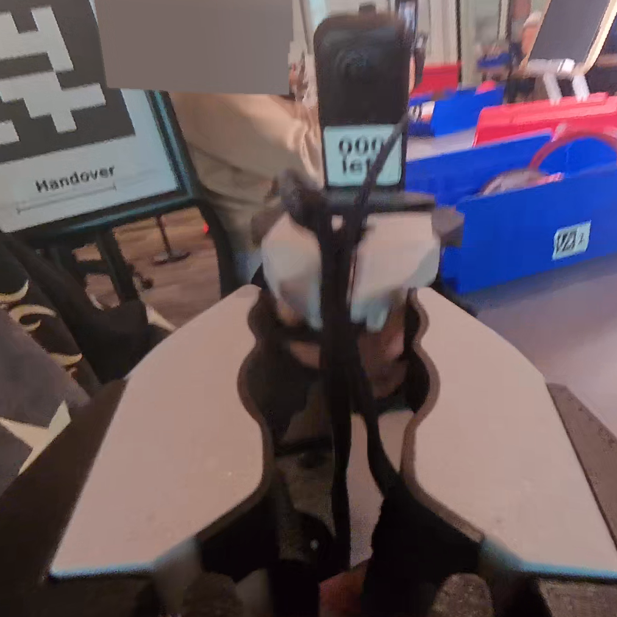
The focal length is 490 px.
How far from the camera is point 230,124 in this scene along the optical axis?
98.9cm

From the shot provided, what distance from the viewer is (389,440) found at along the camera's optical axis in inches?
13.08

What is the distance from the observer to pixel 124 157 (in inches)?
22.48

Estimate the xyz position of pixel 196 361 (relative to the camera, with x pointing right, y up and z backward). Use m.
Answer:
(-0.022, -0.011, -0.099)

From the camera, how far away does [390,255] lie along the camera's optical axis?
156 mm

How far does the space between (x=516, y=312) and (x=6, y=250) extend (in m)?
0.420

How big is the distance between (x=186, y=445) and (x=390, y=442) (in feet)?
0.890

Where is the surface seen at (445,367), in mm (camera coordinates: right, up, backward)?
(28, -12, -95)

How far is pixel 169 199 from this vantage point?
1.953 ft

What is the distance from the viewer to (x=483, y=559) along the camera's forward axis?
0.062 m

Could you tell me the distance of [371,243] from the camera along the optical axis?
163 mm

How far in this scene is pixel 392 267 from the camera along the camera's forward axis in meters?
0.152
